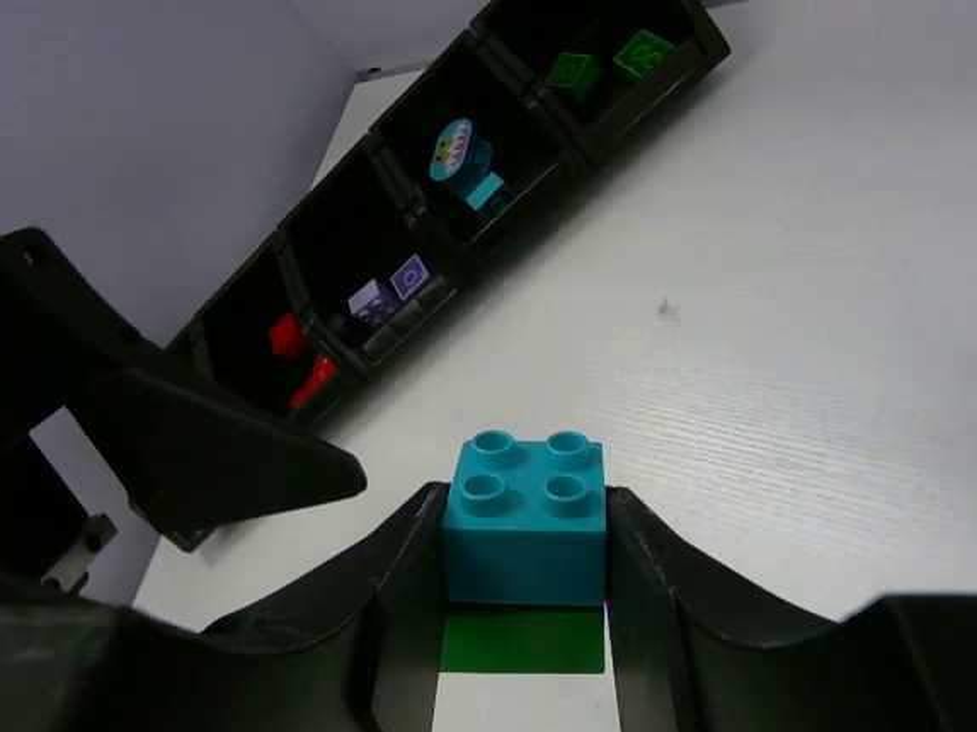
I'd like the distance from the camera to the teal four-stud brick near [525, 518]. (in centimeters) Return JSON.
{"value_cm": 12.8}

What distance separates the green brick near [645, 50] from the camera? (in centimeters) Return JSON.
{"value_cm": 50.2}

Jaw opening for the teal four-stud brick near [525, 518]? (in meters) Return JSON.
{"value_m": 0.031}

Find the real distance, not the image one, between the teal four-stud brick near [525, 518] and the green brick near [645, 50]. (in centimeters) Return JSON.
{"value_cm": 48.1}

